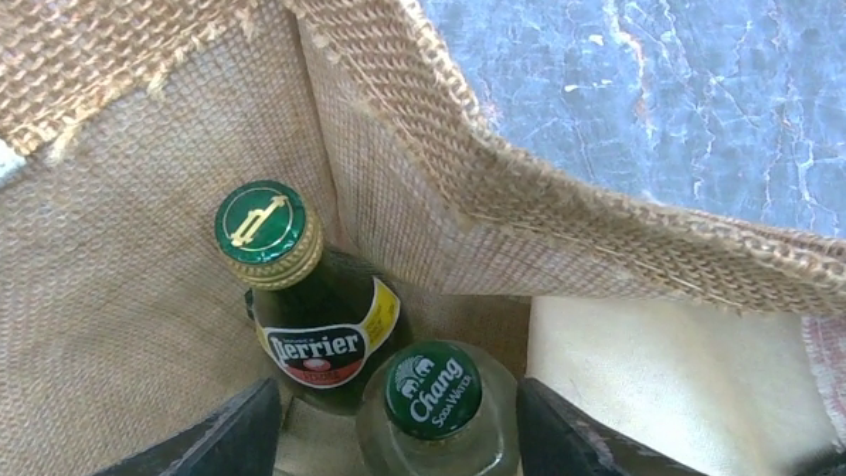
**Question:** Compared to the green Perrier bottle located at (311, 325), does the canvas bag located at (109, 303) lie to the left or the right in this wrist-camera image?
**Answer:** Left

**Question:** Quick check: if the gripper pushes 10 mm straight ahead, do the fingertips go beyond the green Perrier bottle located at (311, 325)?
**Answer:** Nope

